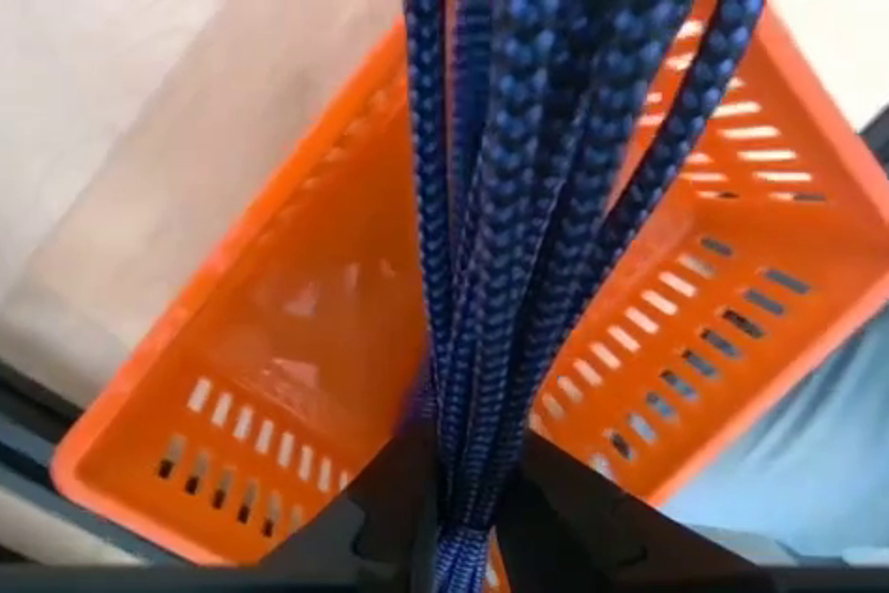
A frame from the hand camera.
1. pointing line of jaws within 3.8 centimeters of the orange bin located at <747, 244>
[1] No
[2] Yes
1
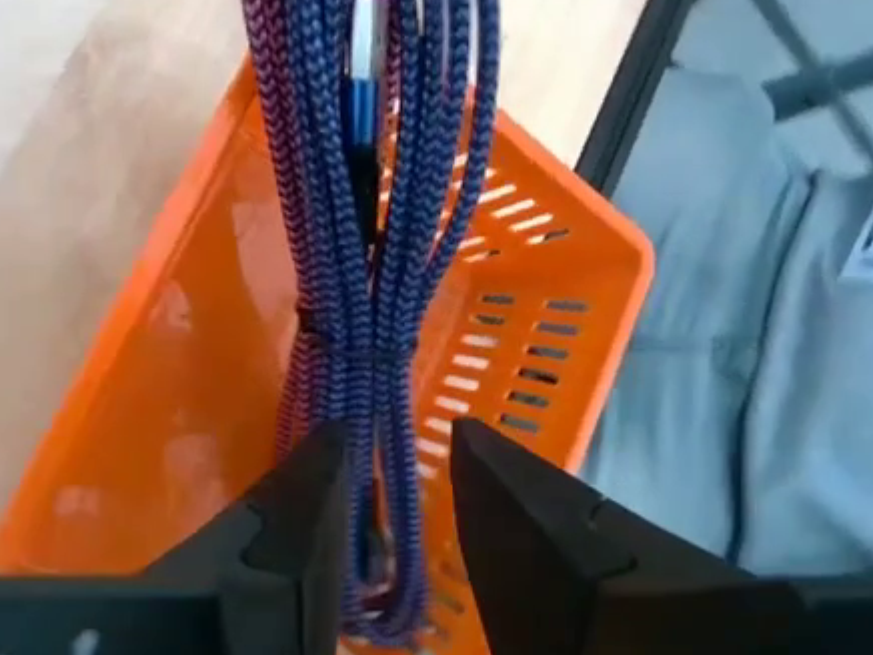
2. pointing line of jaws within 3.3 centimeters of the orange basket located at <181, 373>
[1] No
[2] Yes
1
